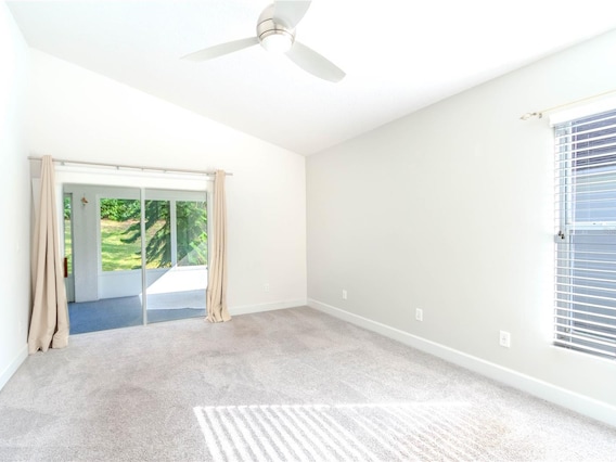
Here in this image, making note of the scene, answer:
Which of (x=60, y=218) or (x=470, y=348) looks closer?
(x=470, y=348)

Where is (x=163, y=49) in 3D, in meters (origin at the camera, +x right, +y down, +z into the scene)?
(-1.40, -1.76, 3.03)

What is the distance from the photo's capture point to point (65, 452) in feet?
5.84

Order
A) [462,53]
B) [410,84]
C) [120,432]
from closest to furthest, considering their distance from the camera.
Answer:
[120,432] → [462,53] → [410,84]

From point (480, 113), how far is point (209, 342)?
11.8ft

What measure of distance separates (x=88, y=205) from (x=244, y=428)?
3481 mm

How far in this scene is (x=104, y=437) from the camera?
6.32 ft

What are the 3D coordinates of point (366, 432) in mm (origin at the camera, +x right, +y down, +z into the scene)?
(362, 1272, 2035)

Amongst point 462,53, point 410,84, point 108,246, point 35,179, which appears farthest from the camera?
point 108,246

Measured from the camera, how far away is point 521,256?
102 inches

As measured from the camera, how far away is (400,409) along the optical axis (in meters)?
2.29

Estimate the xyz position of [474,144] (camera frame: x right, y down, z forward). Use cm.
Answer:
(147, -77, 290)

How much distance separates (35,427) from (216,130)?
382 centimetres

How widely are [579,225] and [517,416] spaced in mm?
1398

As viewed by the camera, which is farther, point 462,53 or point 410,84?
point 410,84

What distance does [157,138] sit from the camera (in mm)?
4252

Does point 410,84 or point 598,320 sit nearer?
point 598,320

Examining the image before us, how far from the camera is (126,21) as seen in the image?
8.82 feet

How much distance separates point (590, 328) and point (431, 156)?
1.87 metres

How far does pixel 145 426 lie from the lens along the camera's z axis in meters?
2.04

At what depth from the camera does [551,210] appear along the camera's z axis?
7.95ft

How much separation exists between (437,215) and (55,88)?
456 cm

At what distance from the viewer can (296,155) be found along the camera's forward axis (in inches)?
208
